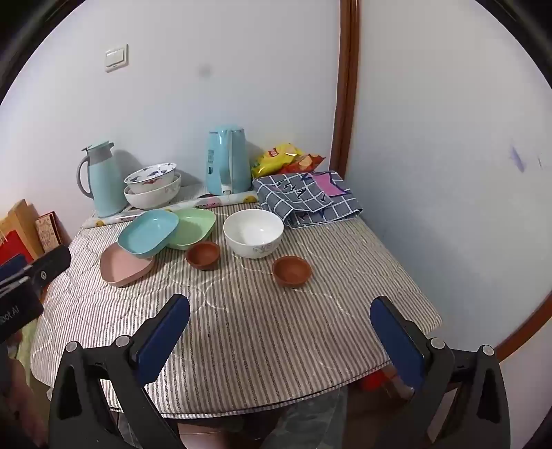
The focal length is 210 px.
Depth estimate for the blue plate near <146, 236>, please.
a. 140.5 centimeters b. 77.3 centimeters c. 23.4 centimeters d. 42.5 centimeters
d. 42.5 centimeters
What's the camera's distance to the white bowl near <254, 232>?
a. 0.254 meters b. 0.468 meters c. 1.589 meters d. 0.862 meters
b. 0.468 meters
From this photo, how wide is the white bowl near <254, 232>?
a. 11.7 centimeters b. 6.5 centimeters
a. 11.7 centimeters
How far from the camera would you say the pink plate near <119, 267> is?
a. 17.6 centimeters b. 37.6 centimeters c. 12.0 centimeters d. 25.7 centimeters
b. 37.6 centimeters
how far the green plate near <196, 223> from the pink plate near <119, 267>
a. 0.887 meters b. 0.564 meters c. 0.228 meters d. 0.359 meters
c. 0.228 meters
